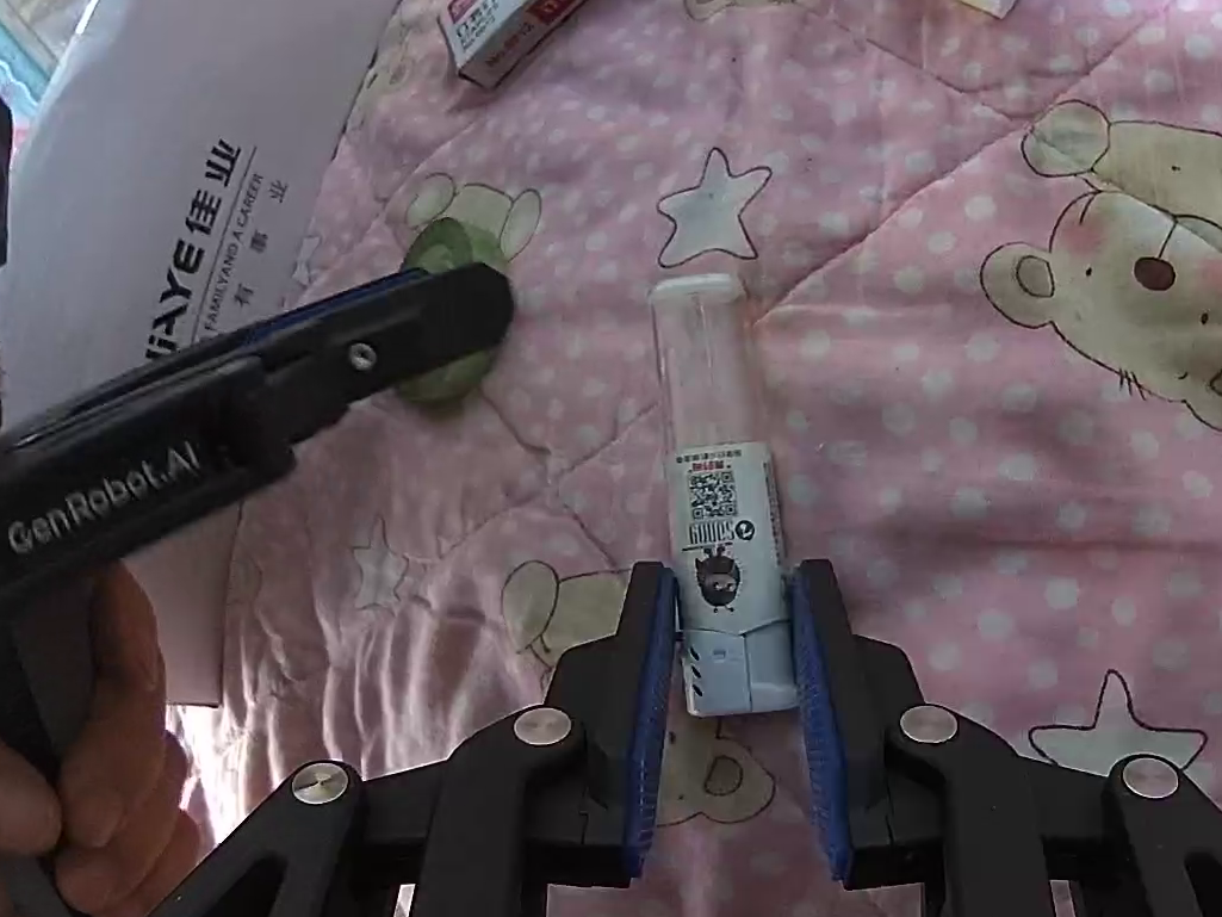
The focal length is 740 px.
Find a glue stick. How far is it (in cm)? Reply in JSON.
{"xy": [723, 506], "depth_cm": 12.7}
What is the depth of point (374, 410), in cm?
19.4
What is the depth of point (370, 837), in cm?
6.2
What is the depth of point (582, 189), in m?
0.173
